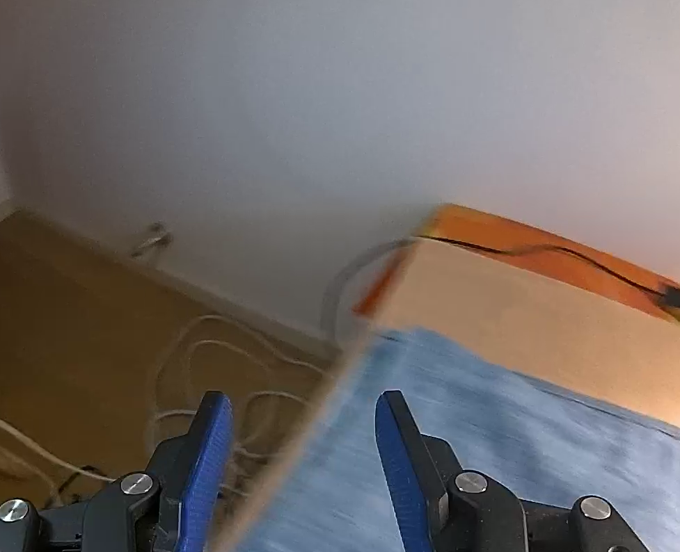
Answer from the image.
Prompt: From the camera's point of view, how much farther is the surface at (x=282, y=370) than the surface at (x=314, y=56)? In cm, please. Answer in JSON.
Response: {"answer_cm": 27.8}

Prompt: From the camera's point of view, how much farther is the surface at (x=310, y=331) than the surface at (x=453, y=169)? In cm, please. Answer in JSON.
Response: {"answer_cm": 28.3}

Prompt: From the camera's point of view, how much farther is the surface at (x=317, y=366) than the surface at (x=495, y=405)? In cm, please. Answer in JSON.
Response: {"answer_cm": 47.2}

Prompt: Compute the depth of the surface at (x=614, y=90) in camera coordinates. In cm, please. Answer in JSON.
Response: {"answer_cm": 32.5}

